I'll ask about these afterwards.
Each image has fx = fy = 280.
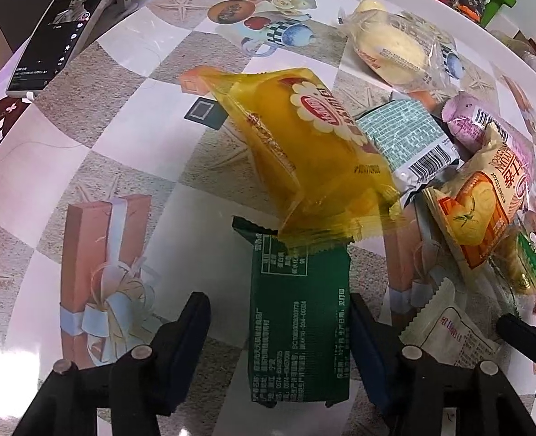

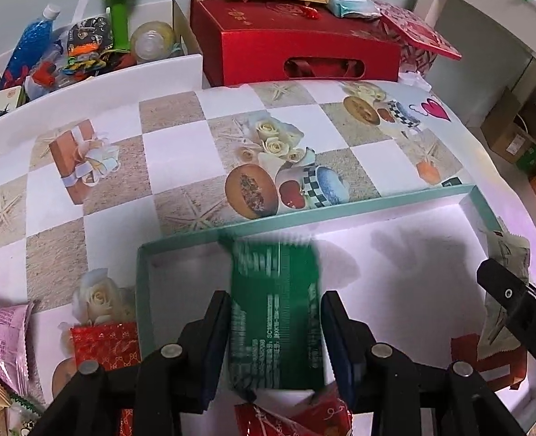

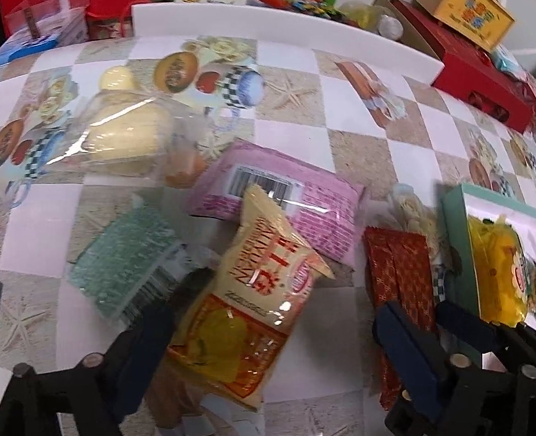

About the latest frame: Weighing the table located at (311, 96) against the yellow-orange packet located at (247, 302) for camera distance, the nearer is the yellow-orange packet.
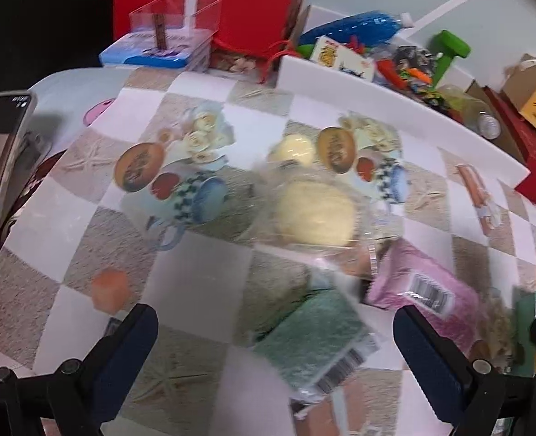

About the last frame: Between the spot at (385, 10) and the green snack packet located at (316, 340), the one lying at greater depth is the spot at (385, 10).
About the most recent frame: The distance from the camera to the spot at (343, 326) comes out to 14.6 centimetres.
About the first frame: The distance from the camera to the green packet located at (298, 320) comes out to 10.1 centimetres.
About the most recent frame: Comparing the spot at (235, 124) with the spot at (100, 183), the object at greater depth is the spot at (235, 124).
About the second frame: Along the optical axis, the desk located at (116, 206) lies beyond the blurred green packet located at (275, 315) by 9.5 centimetres.
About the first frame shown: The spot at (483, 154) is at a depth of 13.6 centimetres.
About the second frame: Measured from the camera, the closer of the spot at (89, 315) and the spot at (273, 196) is the spot at (89, 315).
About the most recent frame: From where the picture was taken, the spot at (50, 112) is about 22.8 centimetres away.
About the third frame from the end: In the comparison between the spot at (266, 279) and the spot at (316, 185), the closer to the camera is the spot at (266, 279).
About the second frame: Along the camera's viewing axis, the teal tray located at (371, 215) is 20.3 centimetres out.
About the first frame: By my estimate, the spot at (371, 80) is 18.8 centimetres from the camera.
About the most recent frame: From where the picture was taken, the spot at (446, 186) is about 25.8 centimetres away.
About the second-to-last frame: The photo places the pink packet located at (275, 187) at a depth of 14.9 centimetres.
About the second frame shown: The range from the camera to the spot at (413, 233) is 21.2 centimetres.
